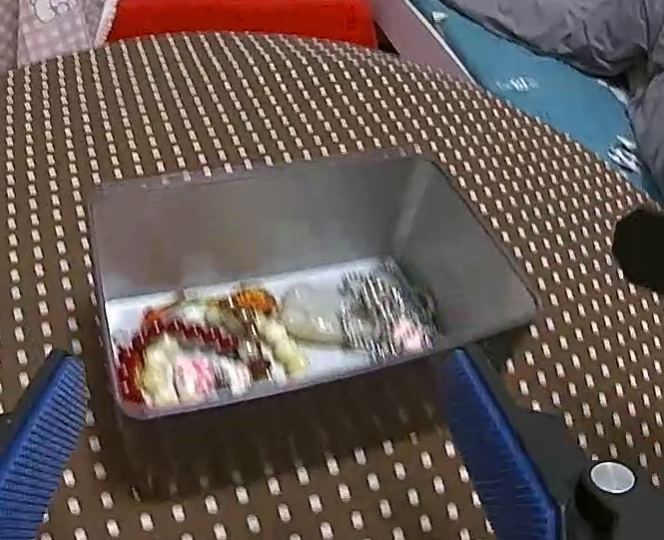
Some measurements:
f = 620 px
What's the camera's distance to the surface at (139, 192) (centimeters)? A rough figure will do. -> Approx. 21 centimeters.
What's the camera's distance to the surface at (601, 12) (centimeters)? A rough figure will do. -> Approx. 108 centimeters.
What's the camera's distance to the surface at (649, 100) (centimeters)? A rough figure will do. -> Approx. 97 centimeters.
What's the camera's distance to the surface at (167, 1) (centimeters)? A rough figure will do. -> Approx. 127 centimeters.
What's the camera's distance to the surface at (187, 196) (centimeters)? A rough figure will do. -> Approx. 22 centimeters.
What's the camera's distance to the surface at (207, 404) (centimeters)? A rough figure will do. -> Approx. 16 centimeters.
